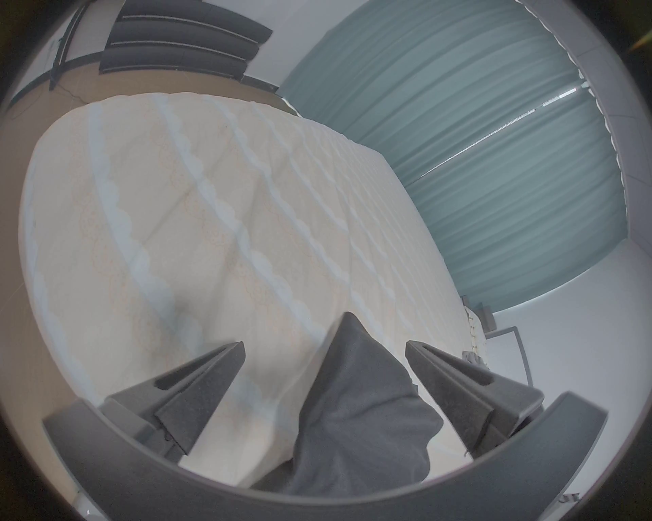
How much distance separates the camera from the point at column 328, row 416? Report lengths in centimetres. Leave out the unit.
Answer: 10.6
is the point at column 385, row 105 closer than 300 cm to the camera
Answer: Yes.
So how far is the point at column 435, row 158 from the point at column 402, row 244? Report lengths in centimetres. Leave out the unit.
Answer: 123.2
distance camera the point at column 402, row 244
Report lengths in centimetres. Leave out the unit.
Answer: 47.4
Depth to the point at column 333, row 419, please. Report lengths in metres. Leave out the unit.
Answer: 0.107
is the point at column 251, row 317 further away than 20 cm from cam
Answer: No.
